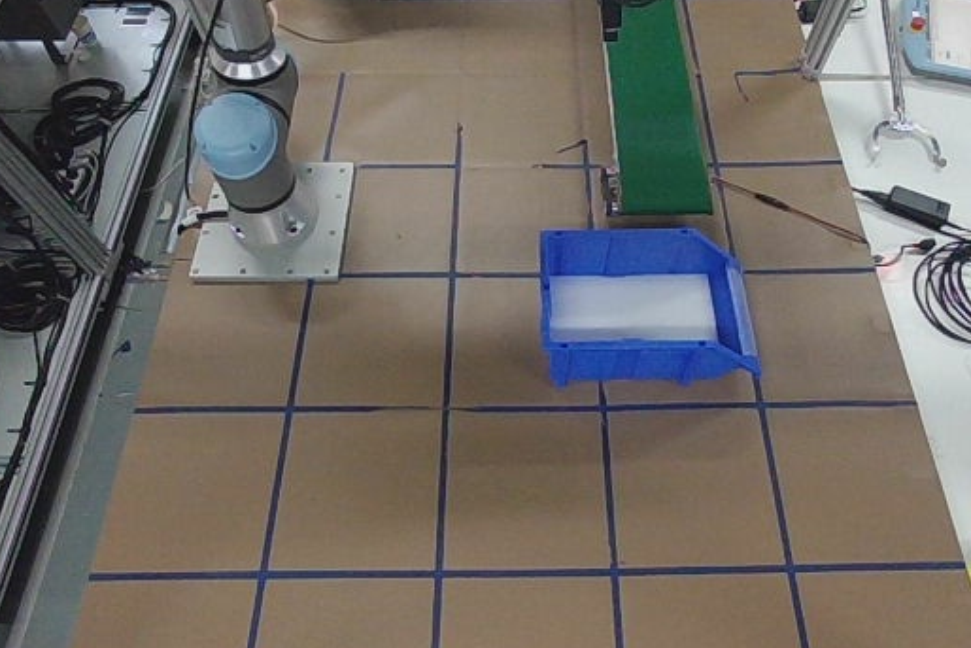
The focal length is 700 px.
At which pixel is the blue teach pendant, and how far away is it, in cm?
(954, 36), 152.6 cm
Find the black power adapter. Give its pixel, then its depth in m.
(902, 203), 1.315 m
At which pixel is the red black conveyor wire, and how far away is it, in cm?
(771, 201), 125.1 cm
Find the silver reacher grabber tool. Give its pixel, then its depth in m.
(902, 123), 1.430 m
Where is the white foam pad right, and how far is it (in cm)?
(643, 305), 111.1 cm
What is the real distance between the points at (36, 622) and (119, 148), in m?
1.36
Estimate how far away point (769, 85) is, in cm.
139.4
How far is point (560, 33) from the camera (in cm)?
147.9
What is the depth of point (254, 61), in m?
1.06
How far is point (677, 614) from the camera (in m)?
0.92
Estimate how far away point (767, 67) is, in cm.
141.3
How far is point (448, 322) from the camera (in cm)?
113.6
